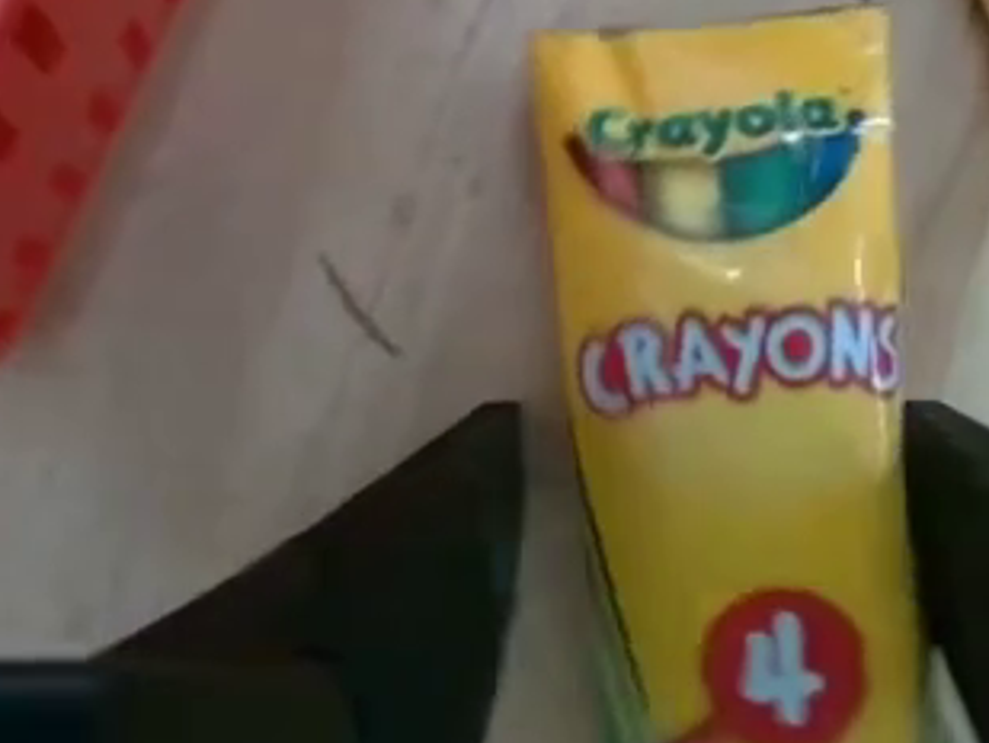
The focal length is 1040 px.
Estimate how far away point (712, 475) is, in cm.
8.7
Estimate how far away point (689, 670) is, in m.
0.09
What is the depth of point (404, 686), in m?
0.07
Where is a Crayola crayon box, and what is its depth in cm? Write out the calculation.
Location: (740, 456)
Edges: (574, 441), (902, 413)
Size in the image = sqrt((902 - 574)^2 + (441 - 413)^2) = 329 px
True size: about 2.9 cm
Depth = focal length * true size / size in the image = 1040 * 2.9 / 329 = 9.2 cm
